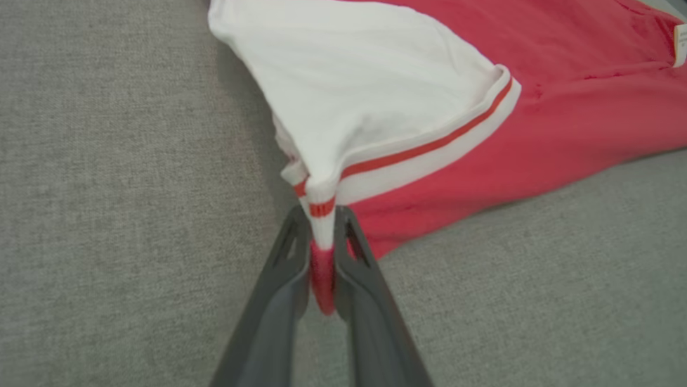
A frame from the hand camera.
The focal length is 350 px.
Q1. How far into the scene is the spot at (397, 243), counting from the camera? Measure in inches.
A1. Around 5.7 inches

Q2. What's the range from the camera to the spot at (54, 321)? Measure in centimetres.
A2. Around 9.3 centimetres

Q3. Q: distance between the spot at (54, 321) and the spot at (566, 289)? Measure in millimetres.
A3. Around 205 millimetres

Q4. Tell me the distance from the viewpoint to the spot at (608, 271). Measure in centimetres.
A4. Around 18.1 centimetres

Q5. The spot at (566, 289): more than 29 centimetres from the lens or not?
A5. No

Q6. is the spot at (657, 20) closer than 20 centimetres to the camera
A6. No

